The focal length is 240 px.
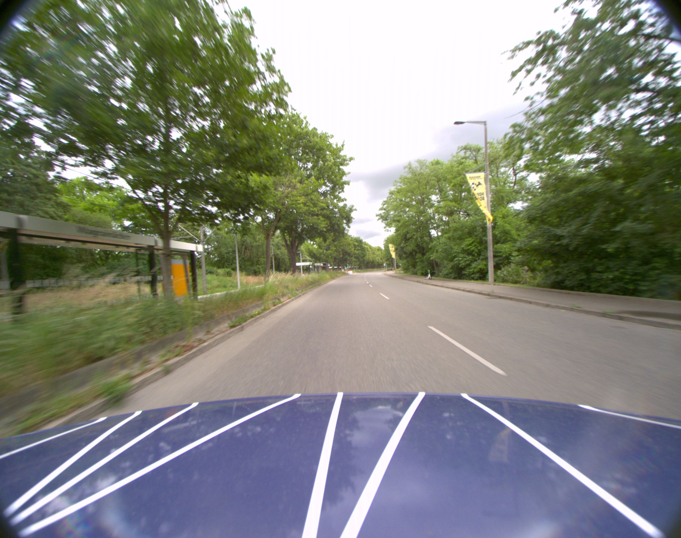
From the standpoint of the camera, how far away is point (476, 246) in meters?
19.6

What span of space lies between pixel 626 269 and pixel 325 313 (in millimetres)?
10881

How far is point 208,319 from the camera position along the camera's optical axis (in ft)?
19.9

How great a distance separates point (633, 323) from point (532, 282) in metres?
10.3

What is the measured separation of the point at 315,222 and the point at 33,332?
13.7 meters

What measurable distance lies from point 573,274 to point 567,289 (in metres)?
0.79

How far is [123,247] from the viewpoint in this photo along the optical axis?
24.5ft

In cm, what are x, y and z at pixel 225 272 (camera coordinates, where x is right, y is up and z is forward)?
(-1950, -62, 4084)

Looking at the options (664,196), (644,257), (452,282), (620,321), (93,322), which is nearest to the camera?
(93,322)

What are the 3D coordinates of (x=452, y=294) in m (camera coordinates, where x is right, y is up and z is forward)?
(6.52, -1.48, 14.07)

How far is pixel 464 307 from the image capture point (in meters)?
9.63

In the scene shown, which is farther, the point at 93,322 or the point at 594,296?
the point at 594,296

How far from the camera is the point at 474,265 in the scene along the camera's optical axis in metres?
19.2

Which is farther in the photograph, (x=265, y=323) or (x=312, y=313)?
(x=312, y=313)

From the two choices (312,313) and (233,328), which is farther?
(312,313)

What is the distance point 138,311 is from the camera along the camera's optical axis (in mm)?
4647

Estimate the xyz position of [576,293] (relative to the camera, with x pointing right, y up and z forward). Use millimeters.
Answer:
(10463, -1067, 10686)

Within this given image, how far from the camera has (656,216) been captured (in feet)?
27.8

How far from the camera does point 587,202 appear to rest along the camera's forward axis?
9.32 meters

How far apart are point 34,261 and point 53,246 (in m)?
16.7

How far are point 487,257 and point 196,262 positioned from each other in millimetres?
41963

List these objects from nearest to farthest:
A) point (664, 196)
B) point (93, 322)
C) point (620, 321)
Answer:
1. point (93, 322)
2. point (620, 321)
3. point (664, 196)

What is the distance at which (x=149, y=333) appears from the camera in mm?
4479
